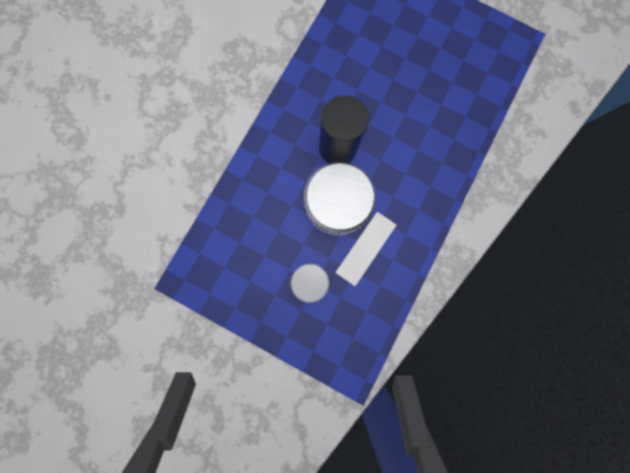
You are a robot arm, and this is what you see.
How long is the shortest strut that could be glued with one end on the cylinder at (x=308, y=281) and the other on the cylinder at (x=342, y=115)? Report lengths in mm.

131

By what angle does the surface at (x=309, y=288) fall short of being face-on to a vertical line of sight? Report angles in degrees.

0

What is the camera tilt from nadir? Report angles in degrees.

6

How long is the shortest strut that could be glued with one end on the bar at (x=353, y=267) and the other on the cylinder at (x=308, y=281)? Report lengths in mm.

13

